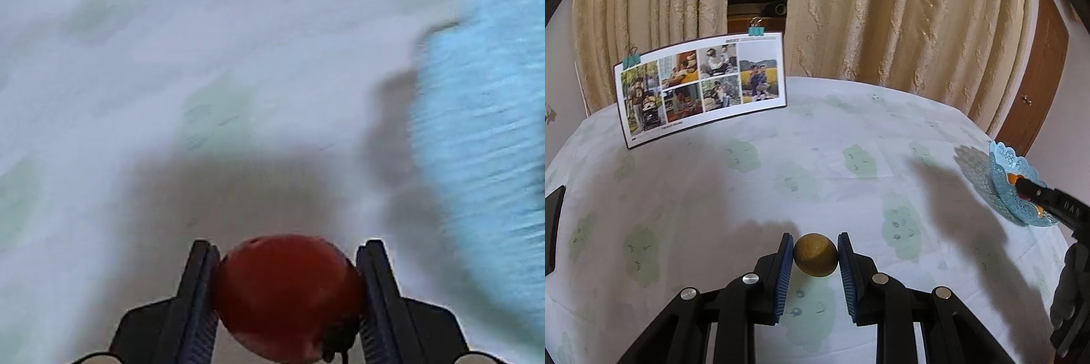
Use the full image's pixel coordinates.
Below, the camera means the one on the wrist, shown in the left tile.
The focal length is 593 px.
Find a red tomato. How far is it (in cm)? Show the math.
Position in the image: (287, 295)
Opposite edges: (230, 250), (335, 332)
Span in the image = √((335 − 230)² + (332 − 250)²) = 133 px
Physical span ≈ 2.5 cm
Distance = focal length × physical span / span in the image = 593 × 2.5 / 133 = 11.1 cm
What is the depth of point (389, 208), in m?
0.221
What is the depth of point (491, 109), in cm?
19.6
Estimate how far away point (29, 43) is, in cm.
43.0
